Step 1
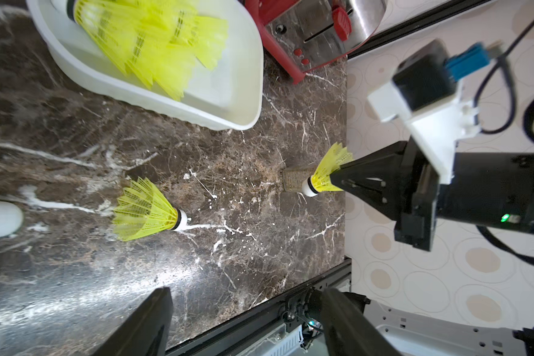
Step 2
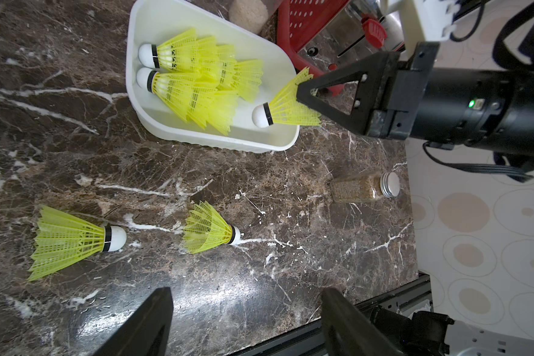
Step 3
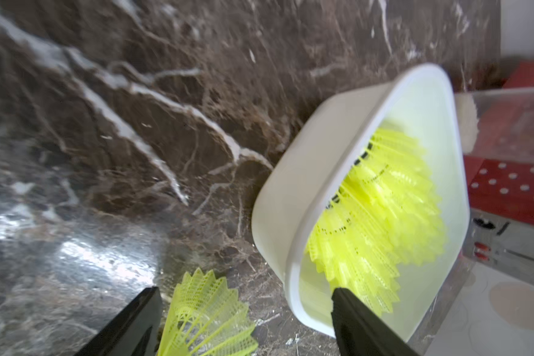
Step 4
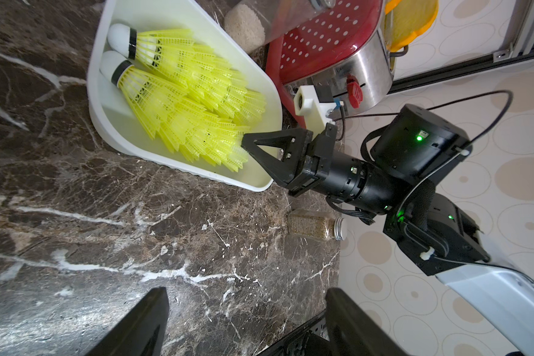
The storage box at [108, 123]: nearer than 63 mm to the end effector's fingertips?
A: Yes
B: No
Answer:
B: No
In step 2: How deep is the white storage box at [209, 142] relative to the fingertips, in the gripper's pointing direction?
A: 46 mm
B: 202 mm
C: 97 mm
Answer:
B: 202 mm
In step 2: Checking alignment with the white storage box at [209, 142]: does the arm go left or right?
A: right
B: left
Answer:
B: left
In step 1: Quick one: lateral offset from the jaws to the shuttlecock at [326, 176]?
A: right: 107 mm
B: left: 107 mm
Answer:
A: right: 107 mm
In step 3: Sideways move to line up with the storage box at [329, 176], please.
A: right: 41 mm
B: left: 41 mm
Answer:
A: right: 41 mm
